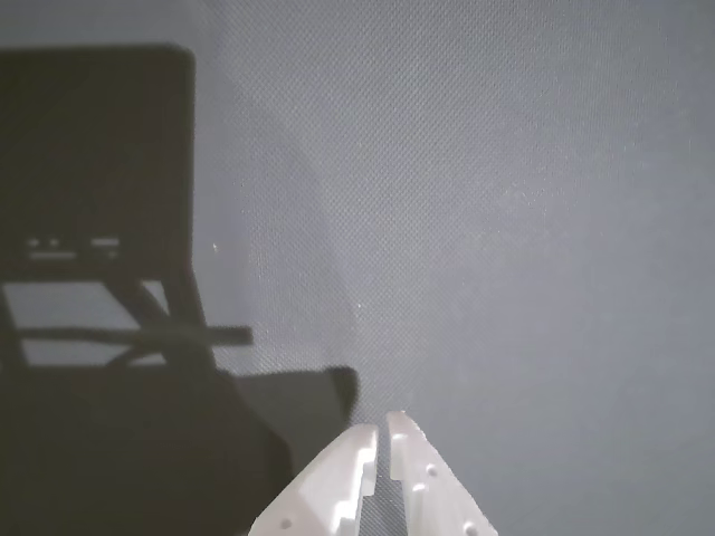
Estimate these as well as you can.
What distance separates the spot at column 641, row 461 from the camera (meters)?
0.145 meters.
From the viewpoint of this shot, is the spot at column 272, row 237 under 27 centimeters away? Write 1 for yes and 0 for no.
1
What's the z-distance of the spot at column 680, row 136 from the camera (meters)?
The camera is 0.133 meters from the spot at column 680, row 136.
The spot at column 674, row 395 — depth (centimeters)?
Close to 14.3 centimeters.
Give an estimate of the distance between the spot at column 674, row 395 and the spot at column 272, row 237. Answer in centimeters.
I get 10.8 centimeters.
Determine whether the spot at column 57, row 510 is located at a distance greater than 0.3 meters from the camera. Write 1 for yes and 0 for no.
0
